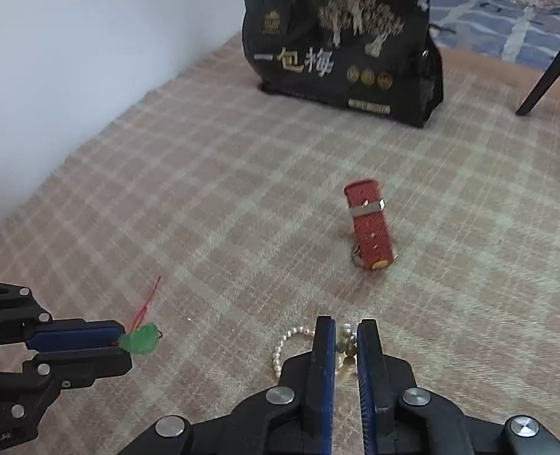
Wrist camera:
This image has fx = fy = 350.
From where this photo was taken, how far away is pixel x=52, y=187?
42.4 centimeters
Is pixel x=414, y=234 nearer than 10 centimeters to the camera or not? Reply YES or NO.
NO
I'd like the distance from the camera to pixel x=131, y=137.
44.2 centimeters
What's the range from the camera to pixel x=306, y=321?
21.7 centimeters
